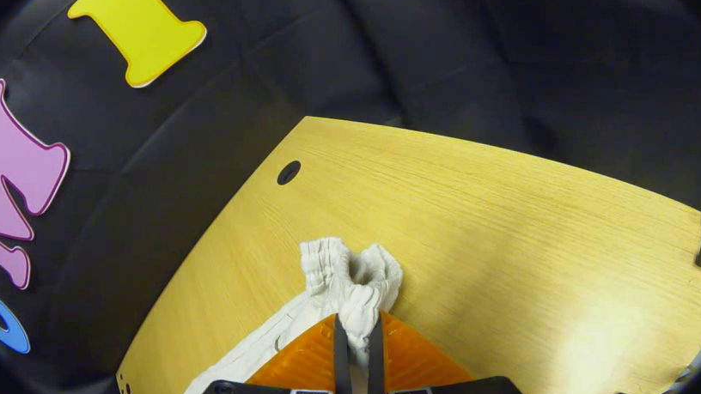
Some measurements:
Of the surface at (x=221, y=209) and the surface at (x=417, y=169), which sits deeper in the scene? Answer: The surface at (x=221, y=209).
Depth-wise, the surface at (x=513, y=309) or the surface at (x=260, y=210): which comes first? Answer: The surface at (x=513, y=309), I think.
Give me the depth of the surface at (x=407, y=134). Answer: The camera is 340 millimeters from the surface at (x=407, y=134).
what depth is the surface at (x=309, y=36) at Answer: It's 471 millimeters away.
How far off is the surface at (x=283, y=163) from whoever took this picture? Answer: 479 millimeters, roughly.
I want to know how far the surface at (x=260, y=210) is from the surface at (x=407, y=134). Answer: approx 252 millimeters
